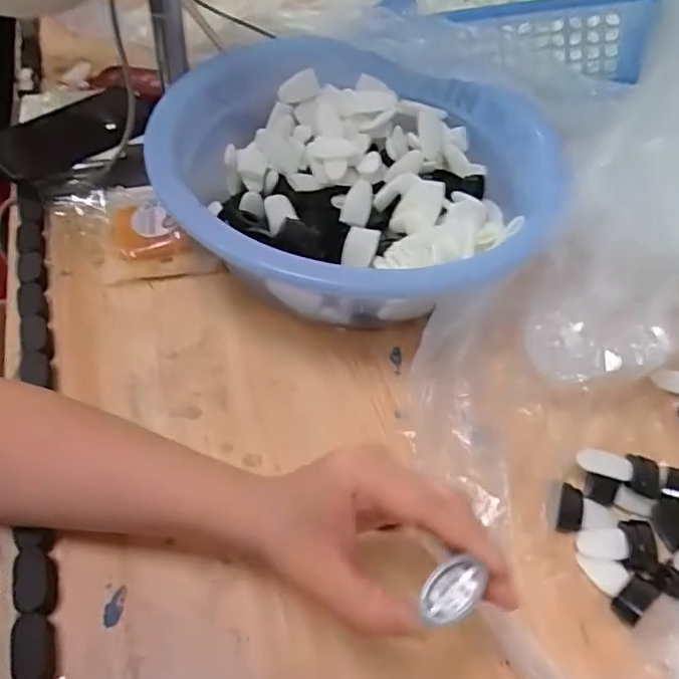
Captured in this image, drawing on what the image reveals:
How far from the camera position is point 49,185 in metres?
0.569

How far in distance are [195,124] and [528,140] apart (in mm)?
321

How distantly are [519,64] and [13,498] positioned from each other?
0.578 metres

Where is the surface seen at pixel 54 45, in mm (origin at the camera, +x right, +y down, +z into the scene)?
(-409, -422, 850)

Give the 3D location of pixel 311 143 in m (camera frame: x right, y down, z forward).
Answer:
(-0.027, -0.194, 0.583)

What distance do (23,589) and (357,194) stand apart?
43.1 centimetres

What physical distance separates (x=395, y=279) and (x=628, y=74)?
14.01 inches

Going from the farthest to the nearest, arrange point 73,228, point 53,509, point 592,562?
point 73,228
point 592,562
point 53,509

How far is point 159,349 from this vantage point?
1.582ft

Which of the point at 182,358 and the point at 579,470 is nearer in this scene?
the point at 579,470

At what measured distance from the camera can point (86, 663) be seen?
0.336 meters

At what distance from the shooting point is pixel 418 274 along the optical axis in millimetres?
395

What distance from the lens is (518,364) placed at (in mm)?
456

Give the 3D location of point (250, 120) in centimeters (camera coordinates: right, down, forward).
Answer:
(-9.0, -22.2, 59.9)

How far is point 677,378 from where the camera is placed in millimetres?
487

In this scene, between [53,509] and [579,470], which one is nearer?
[53,509]

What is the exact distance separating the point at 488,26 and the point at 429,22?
0.056 meters

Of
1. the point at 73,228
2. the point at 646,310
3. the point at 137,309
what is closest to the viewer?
the point at 646,310

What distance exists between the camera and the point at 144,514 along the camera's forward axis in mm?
317

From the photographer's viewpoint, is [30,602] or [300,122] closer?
[30,602]

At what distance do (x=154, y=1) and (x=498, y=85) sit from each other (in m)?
0.338

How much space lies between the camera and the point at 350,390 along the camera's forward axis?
0.469 m

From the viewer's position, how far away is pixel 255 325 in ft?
1.668
